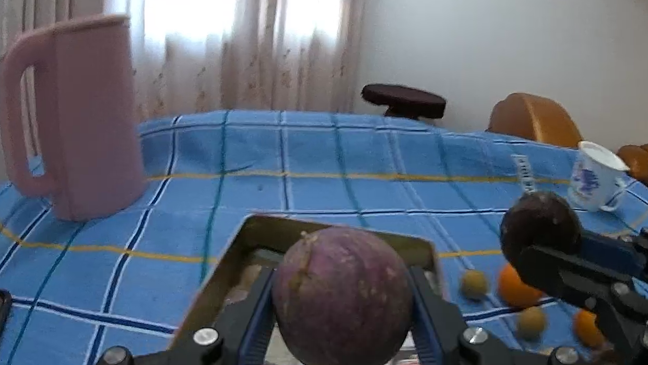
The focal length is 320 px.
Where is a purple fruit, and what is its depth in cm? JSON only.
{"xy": [342, 297], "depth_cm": 8.2}
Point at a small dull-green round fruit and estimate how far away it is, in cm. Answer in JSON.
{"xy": [531, 319], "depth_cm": 20.2}
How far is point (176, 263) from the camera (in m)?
0.240
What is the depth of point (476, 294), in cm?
23.9
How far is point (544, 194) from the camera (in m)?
0.115
